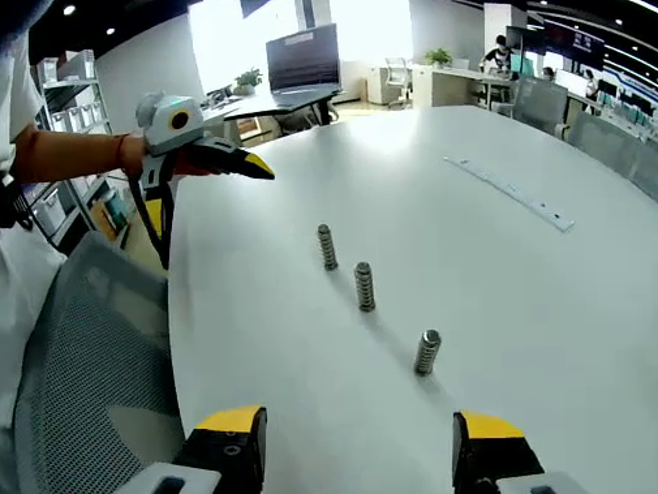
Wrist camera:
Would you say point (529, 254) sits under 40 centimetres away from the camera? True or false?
true

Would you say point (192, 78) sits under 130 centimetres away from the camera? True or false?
false

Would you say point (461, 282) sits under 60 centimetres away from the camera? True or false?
true

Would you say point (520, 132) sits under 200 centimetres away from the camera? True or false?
true

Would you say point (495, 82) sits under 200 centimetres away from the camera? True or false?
false

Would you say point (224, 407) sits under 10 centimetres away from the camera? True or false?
false

